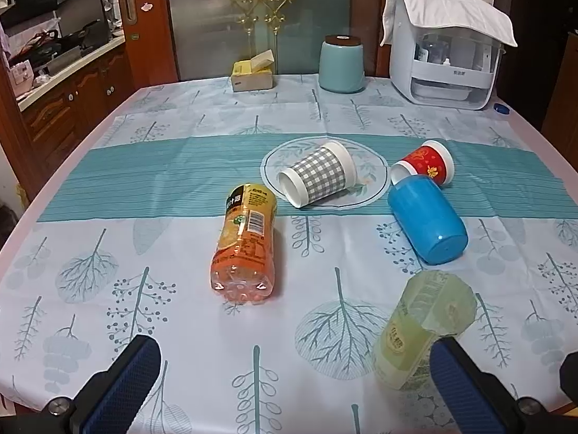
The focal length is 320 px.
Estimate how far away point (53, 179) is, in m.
0.530
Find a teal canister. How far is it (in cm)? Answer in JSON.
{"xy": [341, 65], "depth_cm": 70.2}
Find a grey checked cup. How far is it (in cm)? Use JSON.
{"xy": [320, 174], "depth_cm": 41.6}
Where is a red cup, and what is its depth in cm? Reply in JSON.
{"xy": [426, 163], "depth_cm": 43.3}
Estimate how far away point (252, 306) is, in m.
0.339
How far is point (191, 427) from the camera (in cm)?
24.6
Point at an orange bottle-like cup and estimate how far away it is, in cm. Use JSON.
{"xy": [246, 245], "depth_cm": 31.5}
